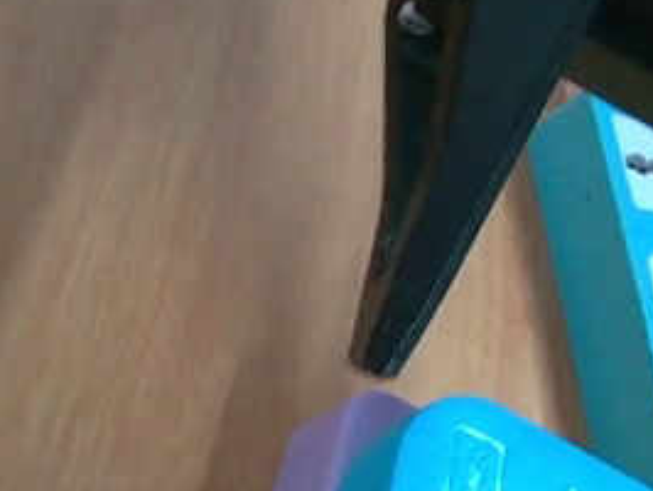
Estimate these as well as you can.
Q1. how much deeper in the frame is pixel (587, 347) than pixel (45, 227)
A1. 6.3 cm

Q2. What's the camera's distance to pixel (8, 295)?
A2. 22.3 cm

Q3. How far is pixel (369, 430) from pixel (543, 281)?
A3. 11.6 cm

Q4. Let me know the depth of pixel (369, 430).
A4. 21.7 cm

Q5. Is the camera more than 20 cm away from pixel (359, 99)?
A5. yes

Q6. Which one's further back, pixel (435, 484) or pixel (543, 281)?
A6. pixel (543, 281)

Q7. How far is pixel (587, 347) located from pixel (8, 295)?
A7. 17.3 cm

